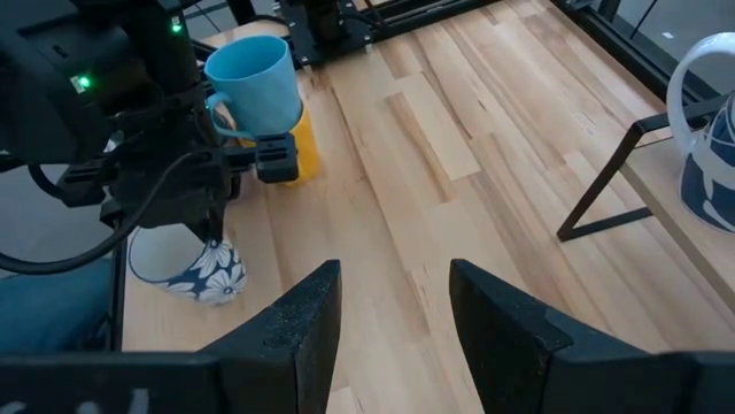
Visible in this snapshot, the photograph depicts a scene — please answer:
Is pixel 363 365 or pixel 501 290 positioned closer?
pixel 501 290

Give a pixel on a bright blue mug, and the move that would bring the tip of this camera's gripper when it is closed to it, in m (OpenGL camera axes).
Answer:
[254, 85], offset (-0.116, 0.139, -0.254)

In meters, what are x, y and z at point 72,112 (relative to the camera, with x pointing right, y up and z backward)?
(-0.143, 0.048, -0.182)

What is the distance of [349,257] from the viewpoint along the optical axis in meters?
0.433

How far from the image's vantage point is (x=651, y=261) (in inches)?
14.81

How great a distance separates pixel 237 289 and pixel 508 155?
36.7 centimetres

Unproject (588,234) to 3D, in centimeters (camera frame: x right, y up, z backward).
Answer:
(24.7, -2.7, -40.1)

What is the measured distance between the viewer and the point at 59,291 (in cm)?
60.7

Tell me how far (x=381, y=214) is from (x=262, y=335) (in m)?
0.395

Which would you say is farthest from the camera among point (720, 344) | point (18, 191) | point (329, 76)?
point (18, 191)

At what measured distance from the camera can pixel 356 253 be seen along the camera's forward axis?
435mm

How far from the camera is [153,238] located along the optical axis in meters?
0.364

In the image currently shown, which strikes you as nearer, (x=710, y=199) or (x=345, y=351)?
(x=710, y=199)

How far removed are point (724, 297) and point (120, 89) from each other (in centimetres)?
38.0

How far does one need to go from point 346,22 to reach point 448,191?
362 millimetres

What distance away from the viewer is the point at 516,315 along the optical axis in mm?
71

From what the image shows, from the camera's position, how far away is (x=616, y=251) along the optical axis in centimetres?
38.7

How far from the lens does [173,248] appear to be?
14.29 inches
